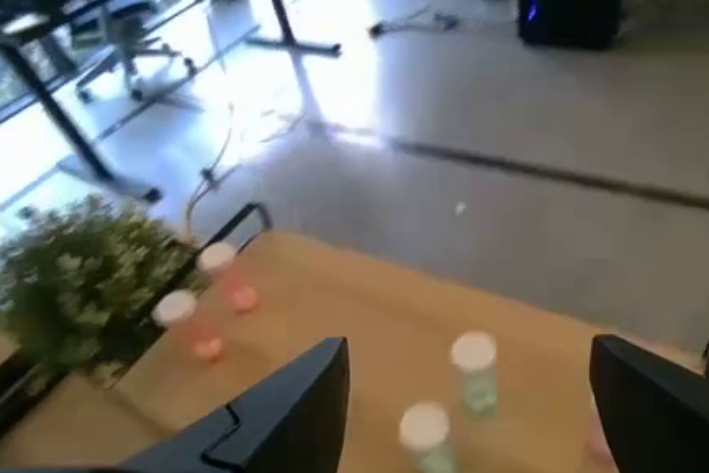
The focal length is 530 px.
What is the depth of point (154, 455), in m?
0.060
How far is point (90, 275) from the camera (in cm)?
46.5
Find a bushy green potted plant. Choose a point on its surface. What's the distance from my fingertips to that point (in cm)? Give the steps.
Where the fingertips would meet: pixel (478, 356), depth ≈ 10.9 cm
Bushy green potted plant: pixel (74, 280), depth ≈ 45.7 cm
Ahead = object depth - fingertip depth = 45.7 - 10.9 = 34.8 cm
Right of the fingertips ≈ -31.6 cm
Down from the fingertips ≈ -0.5 cm
Distance = √(ahead² + right² + down²) = √(34.8² + (-31.6)² + (-0.5)²) = 47.0 cm
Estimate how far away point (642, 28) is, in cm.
261.9
